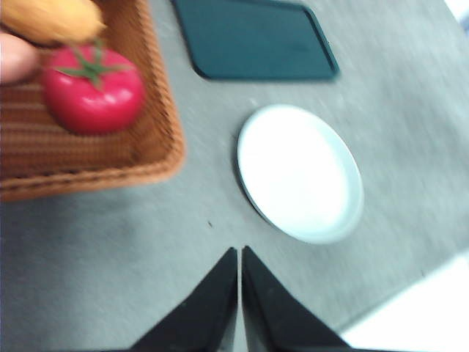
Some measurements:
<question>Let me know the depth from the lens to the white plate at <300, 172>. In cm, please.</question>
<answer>I'd estimate 43.6 cm.</answer>
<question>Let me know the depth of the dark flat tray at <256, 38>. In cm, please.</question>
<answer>I'd estimate 50.4 cm.</answer>
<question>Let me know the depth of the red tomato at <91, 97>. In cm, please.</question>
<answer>I'd estimate 26.9 cm.</answer>
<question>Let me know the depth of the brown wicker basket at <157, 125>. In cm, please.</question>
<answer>I'd estimate 31.8 cm.</answer>
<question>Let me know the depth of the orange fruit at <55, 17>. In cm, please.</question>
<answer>I'd estimate 30.0 cm.</answer>
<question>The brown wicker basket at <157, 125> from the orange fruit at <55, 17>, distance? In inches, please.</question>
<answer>My estimate is 5.1 in.</answer>
